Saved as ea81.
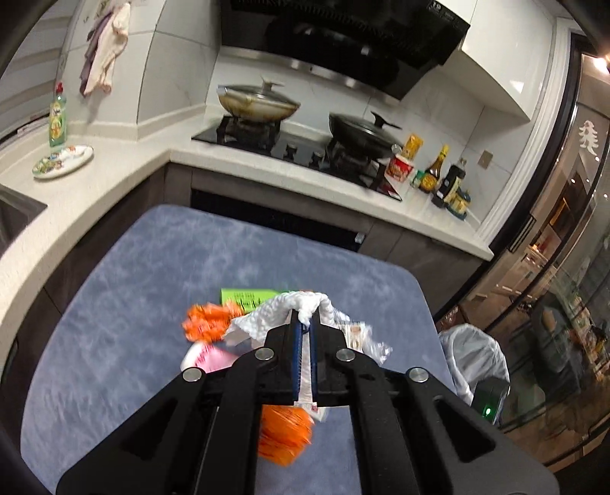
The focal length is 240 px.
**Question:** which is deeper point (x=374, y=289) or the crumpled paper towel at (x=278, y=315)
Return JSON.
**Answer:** {"estimate": "point (x=374, y=289)"}

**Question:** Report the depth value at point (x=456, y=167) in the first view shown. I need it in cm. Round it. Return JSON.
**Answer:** {"estimate_cm": 85}

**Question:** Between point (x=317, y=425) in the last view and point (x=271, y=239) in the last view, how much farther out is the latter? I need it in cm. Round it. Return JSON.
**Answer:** {"estimate_cm": 26}

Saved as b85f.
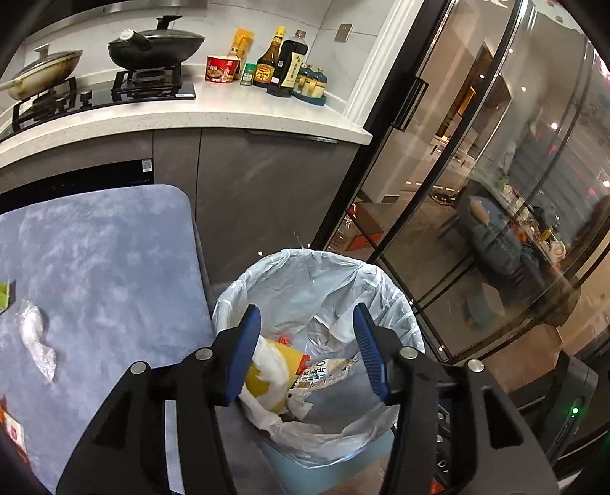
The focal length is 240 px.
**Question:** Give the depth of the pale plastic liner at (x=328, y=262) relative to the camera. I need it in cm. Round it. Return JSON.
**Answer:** {"estimate_cm": 32}

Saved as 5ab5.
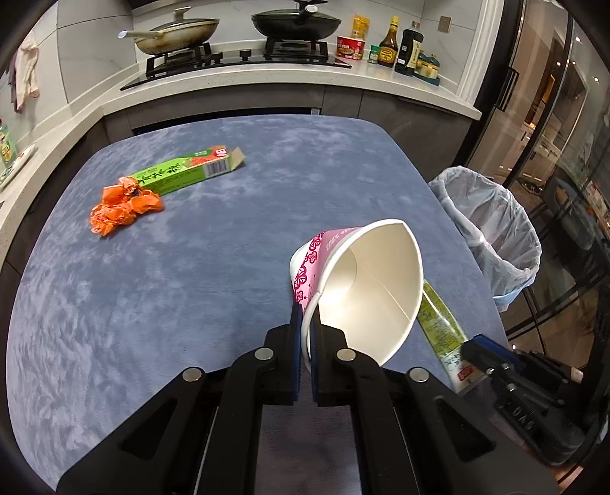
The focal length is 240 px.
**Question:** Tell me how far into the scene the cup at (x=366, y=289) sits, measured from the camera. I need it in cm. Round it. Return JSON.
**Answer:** {"estimate_cm": 17}

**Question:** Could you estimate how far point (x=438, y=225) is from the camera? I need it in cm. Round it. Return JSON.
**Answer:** {"estimate_cm": 27}

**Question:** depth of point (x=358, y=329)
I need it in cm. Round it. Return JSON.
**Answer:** {"estimate_cm": 16}

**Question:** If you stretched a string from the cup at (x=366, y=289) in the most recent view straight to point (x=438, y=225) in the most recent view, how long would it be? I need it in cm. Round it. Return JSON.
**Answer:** {"estimate_cm": 17}

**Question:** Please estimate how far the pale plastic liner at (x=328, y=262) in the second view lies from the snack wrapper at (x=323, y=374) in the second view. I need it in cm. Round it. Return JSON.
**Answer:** {"estimate_cm": 20}

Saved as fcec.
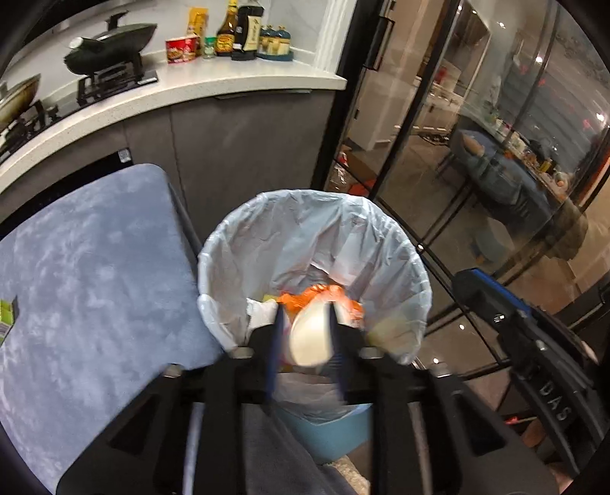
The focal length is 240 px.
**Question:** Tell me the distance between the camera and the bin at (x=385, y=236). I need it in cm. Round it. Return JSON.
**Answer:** {"estimate_cm": 29}

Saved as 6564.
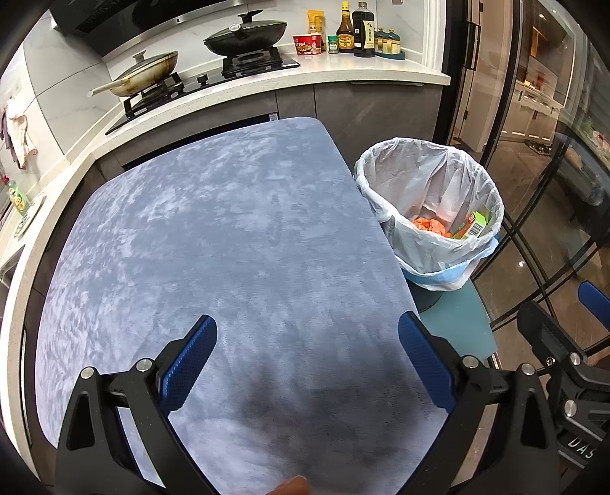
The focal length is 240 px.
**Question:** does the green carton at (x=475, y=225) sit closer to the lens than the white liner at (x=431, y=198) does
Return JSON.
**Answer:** {"estimate": true}

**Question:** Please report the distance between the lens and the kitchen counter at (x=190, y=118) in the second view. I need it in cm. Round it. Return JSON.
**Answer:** {"estimate_cm": 41}

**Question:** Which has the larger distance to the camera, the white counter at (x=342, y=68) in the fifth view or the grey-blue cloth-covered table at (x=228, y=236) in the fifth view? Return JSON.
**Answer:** {"estimate": "white counter"}

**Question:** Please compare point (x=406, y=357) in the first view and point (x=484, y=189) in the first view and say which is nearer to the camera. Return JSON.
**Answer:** {"estimate": "point (x=406, y=357) in the first view"}

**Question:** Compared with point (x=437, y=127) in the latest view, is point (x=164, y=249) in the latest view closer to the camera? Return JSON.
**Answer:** {"estimate": true}

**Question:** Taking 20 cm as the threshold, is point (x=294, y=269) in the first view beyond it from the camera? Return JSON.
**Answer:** {"estimate": true}

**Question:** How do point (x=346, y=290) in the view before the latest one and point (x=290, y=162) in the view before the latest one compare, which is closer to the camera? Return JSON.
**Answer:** {"estimate": "point (x=346, y=290) in the view before the latest one"}

